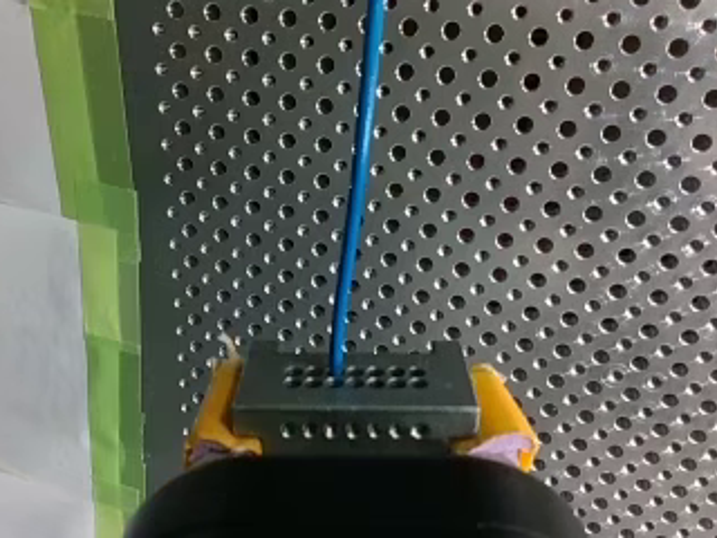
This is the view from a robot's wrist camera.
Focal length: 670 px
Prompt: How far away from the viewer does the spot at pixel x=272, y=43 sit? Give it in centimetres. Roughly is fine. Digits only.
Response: 34

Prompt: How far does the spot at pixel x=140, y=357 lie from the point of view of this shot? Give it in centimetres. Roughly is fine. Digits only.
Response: 45

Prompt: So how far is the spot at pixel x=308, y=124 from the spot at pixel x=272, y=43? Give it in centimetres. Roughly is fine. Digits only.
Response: 4

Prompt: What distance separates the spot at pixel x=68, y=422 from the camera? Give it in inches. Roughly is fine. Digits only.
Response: 19

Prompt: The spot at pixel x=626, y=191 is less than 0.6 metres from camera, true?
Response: yes

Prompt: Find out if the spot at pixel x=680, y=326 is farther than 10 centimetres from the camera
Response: yes

